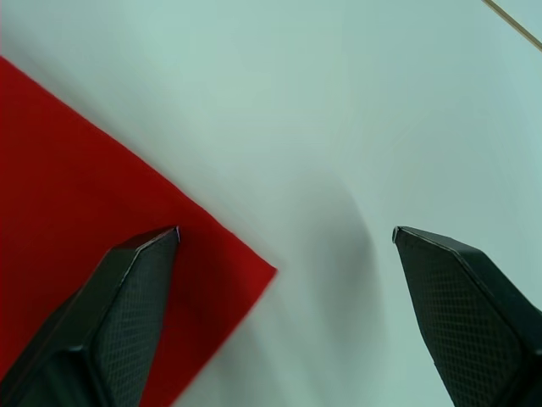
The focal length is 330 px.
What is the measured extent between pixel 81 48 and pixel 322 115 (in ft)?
0.254

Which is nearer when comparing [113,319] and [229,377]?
[113,319]

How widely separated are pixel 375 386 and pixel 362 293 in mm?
29

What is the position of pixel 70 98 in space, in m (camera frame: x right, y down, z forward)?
(-0.058, -0.029, 0.094)

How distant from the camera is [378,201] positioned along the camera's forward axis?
115 millimetres

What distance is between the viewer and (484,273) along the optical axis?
0.065 m

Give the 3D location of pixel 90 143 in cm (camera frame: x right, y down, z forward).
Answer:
(-5.3, -1.7, 9.6)

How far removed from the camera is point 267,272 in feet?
0.337

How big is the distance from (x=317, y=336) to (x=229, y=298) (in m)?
0.030

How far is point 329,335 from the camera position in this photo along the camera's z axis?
0.104 metres

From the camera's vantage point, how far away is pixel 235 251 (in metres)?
0.102

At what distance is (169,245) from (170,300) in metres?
0.019

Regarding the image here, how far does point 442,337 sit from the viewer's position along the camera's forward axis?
75 mm

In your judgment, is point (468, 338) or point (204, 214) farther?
point (204, 214)

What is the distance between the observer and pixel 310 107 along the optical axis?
115 mm

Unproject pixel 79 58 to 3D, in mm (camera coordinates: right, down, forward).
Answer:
(-57, -42, 97)

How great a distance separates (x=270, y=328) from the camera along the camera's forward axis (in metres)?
0.100

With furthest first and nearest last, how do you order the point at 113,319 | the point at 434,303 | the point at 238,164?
the point at 238,164 > the point at 434,303 > the point at 113,319

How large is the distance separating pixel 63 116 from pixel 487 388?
0.121 metres

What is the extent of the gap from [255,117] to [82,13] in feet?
0.198

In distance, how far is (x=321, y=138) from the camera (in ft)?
0.374

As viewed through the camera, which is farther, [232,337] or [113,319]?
[232,337]

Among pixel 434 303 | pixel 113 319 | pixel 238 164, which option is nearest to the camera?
pixel 113 319
